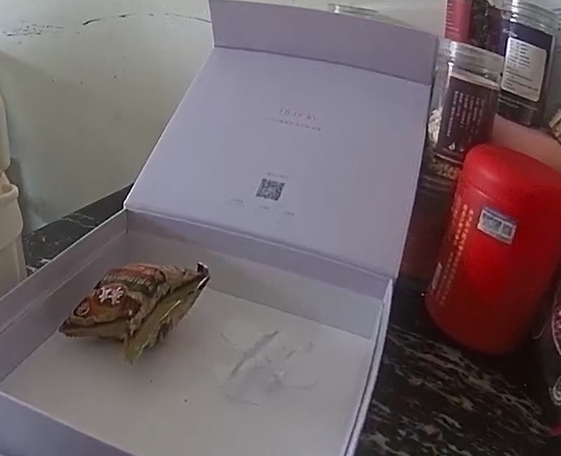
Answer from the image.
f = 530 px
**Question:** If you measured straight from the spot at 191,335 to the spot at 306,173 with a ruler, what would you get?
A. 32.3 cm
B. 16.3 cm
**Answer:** B

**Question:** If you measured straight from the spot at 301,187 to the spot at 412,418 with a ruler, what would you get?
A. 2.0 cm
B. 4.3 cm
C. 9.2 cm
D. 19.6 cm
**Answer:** D

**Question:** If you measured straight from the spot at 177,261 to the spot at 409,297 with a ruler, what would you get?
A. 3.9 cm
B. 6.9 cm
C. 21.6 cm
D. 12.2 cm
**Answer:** C

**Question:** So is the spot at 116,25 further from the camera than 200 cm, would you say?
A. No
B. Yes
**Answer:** A

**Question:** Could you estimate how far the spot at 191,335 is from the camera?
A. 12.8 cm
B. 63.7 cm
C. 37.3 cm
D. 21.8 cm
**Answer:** C

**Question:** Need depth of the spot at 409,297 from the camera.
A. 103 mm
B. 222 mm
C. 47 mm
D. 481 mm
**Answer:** D

